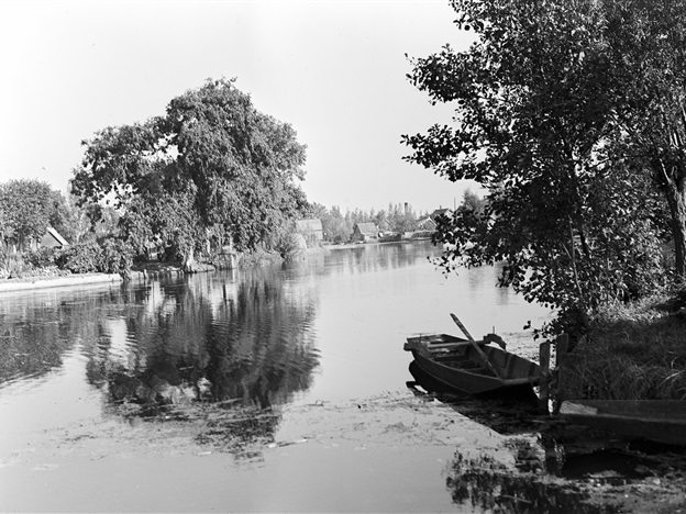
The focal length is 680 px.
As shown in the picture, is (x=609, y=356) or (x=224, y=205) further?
(x=224, y=205)

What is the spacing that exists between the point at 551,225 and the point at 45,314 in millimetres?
27813

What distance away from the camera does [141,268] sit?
212ft

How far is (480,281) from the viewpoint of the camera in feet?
134

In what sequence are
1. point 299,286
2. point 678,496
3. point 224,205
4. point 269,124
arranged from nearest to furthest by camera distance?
point 678,496 → point 299,286 → point 224,205 → point 269,124

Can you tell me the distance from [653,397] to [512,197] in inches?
229

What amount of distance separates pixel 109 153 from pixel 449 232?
49500 mm

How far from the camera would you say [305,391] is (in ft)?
52.7

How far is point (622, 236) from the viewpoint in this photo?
1526 cm

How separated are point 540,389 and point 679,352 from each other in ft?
8.40

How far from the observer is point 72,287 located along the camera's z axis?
174ft

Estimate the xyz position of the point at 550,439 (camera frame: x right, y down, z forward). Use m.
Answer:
(3.48, 3.07, 11.43)

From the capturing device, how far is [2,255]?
5980cm

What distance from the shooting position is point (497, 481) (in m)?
9.81

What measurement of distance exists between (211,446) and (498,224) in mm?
7887

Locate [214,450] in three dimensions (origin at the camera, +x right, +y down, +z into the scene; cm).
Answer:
(-218, 330, 1164)

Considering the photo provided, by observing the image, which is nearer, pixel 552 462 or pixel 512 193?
pixel 552 462

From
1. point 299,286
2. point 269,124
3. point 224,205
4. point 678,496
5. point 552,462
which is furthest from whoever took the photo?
point 269,124

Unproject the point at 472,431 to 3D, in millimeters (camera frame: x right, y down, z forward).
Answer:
(2308, 3114, 12193)

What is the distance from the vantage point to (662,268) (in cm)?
1652

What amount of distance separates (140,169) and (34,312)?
83.0 ft

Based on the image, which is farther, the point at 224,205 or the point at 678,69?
the point at 224,205

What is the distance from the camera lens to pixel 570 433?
38.2 ft
